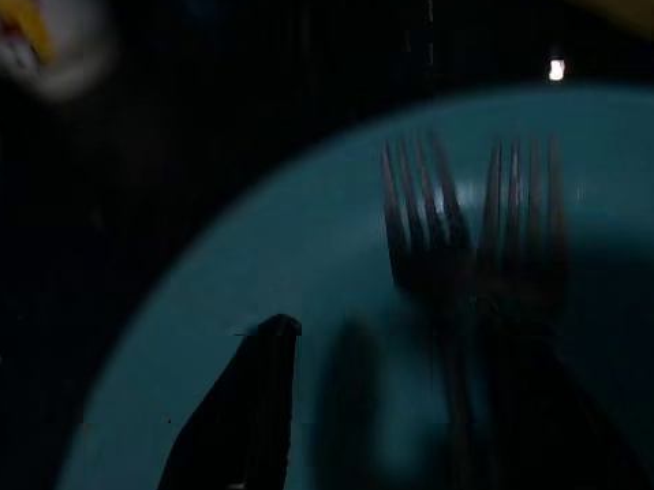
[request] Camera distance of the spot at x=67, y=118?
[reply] Approximately 31.9 centimeters.
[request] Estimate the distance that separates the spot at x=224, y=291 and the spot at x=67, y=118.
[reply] Approximately 21.6 centimeters.
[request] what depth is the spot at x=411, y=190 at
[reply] Approximately 15.8 centimeters.
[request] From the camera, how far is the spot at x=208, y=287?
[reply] Approximately 16.2 centimeters.
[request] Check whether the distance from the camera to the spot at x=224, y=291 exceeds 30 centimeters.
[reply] No.
